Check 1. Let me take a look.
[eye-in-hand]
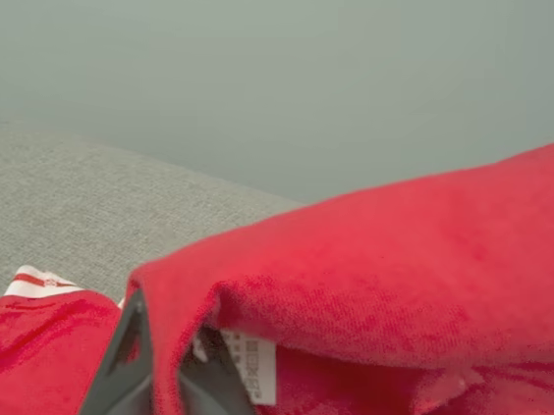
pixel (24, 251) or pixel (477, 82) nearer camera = pixel (24, 251)
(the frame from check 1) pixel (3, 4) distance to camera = 650mm
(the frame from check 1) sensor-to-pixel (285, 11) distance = 525mm
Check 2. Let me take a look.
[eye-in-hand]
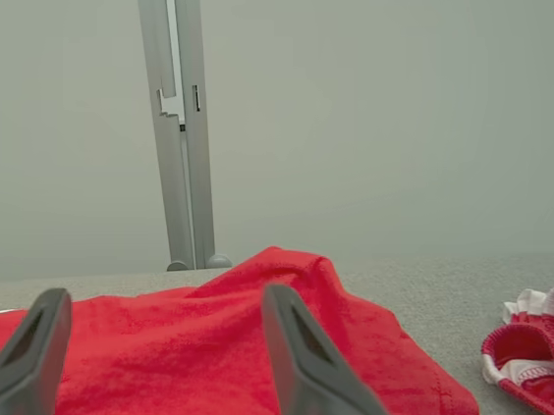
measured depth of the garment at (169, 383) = 274mm
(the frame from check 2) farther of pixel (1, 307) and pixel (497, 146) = pixel (497, 146)
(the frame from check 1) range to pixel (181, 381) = 74mm
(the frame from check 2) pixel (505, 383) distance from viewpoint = 293mm
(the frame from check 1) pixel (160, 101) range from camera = 640mm
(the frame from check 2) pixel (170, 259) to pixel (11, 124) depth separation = 101mm
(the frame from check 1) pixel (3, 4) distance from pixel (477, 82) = 607mm
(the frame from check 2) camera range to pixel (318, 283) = 323mm
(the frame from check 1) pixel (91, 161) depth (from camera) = 324mm
